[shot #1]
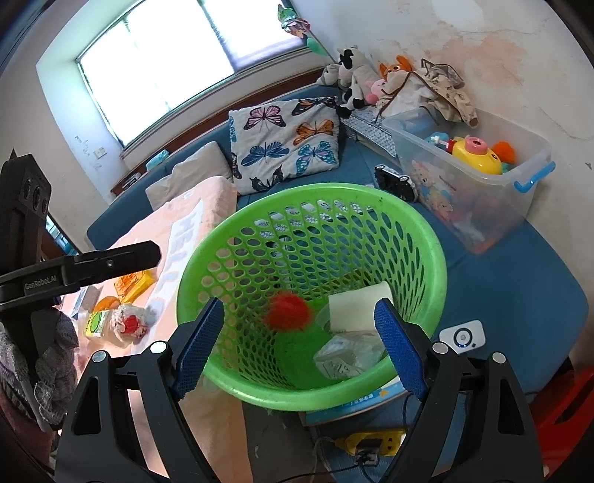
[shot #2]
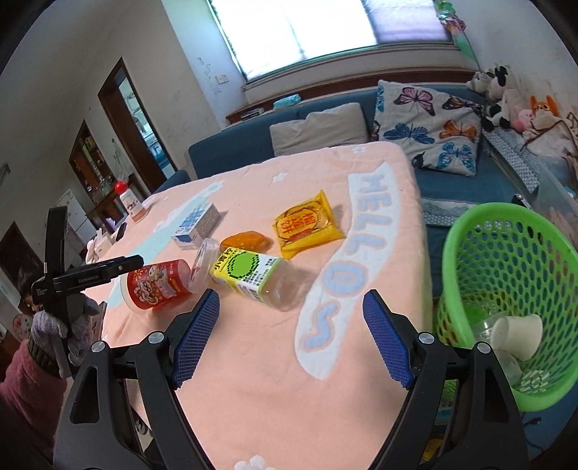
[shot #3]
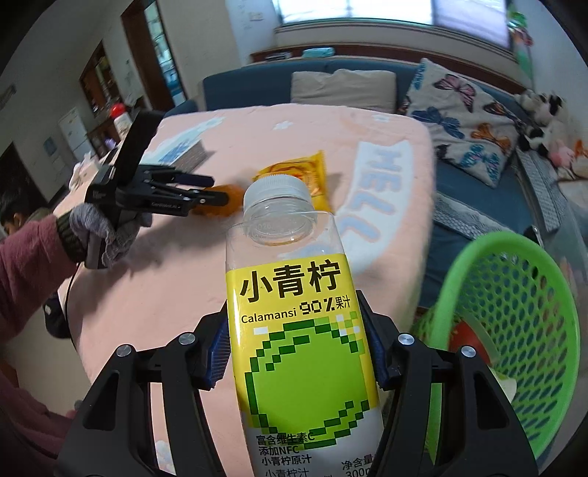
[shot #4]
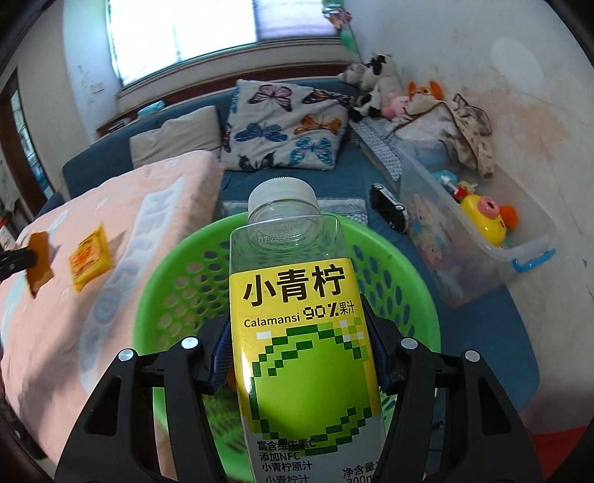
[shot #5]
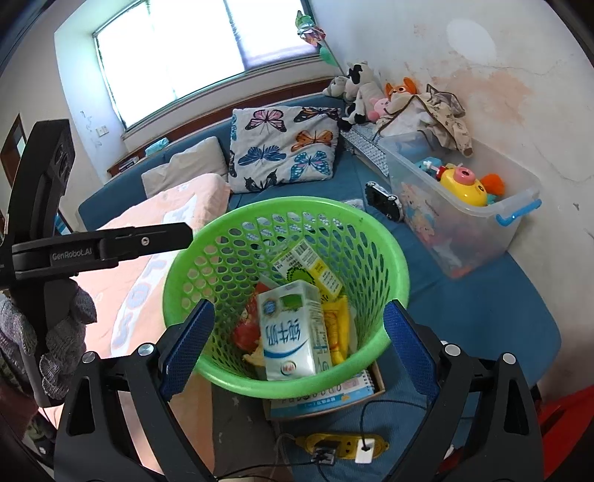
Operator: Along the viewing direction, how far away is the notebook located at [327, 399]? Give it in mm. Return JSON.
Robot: {"estimate_mm": 323}
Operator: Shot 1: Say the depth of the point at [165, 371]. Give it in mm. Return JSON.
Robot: {"estimate_mm": 61}
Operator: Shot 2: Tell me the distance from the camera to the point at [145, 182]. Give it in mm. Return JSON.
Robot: {"estimate_mm": 2450}
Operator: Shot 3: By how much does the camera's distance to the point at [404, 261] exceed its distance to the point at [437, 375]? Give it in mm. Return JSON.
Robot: {"estimate_mm": 147}
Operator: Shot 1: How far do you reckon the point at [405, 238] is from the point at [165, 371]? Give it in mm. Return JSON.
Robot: {"estimate_mm": 250}
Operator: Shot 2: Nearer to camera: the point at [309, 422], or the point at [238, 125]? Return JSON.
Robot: {"estimate": "point at [309, 422]"}
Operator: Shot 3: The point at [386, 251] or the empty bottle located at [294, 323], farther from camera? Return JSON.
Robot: {"estimate": "point at [386, 251]"}
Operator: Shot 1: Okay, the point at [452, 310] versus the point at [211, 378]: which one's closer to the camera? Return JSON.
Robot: {"estimate": "point at [211, 378]"}
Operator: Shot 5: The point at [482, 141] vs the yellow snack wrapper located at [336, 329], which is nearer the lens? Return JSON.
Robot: {"estimate": "yellow snack wrapper located at [336, 329]"}
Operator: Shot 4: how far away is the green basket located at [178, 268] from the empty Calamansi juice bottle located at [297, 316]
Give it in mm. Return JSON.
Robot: {"estimate_mm": 171}
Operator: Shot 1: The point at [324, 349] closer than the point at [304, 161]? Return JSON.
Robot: {"estimate": true}
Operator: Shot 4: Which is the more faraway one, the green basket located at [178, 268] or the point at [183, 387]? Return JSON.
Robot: {"estimate": "green basket located at [178, 268]"}
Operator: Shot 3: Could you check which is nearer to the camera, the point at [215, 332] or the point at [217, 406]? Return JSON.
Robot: {"estimate": "point at [215, 332]"}
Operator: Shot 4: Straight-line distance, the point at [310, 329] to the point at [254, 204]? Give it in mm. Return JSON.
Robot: {"estimate_mm": 76}
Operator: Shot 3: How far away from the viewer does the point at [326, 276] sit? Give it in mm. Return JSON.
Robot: {"estimate_mm": 95}
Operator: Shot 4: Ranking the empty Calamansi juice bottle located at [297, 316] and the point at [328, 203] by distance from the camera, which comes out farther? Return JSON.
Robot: {"estimate": "point at [328, 203]"}
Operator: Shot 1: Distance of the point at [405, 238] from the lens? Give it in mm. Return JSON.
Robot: {"estimate_mm": 240}
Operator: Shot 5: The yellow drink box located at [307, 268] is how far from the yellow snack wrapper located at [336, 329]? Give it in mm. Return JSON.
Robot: {"estimate_mm": 99}
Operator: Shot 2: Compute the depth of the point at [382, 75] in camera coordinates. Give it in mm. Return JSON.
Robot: {"estimate_mm": 1090}
